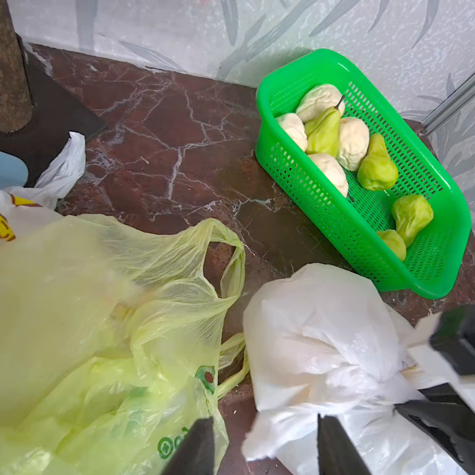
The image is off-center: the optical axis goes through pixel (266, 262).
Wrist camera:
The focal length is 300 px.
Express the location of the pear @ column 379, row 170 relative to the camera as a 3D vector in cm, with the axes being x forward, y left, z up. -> (51.1, -19.3, 14.9)
